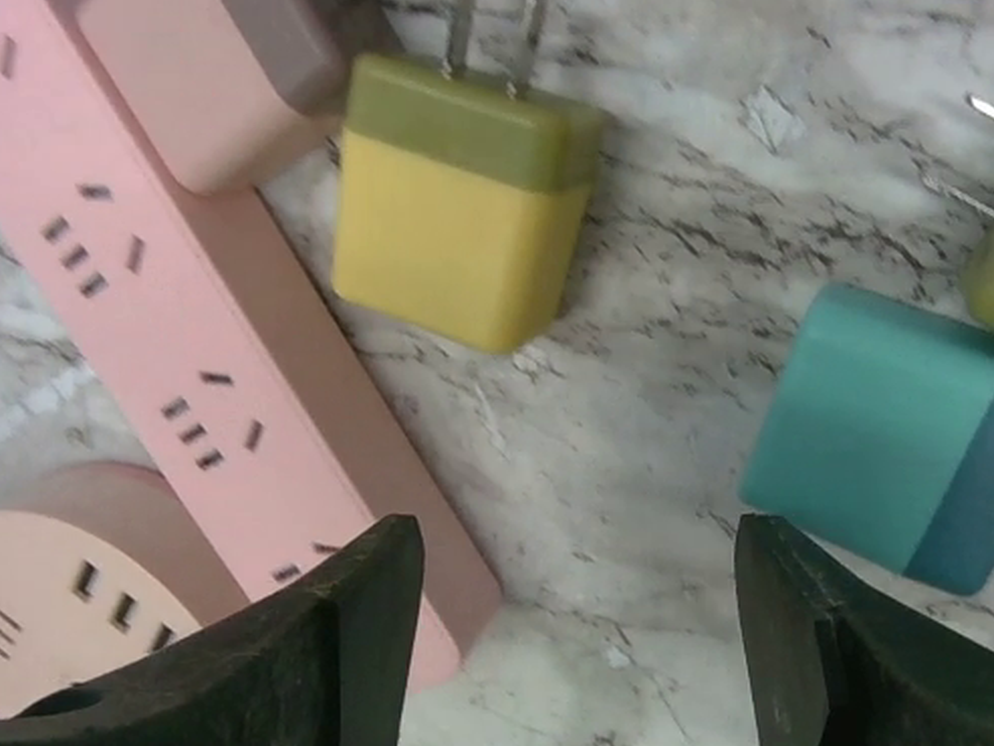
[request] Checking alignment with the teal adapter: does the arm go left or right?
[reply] right
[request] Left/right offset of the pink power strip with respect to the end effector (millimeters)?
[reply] left by 81 millimetres
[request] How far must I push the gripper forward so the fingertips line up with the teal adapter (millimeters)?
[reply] 8 millimetres
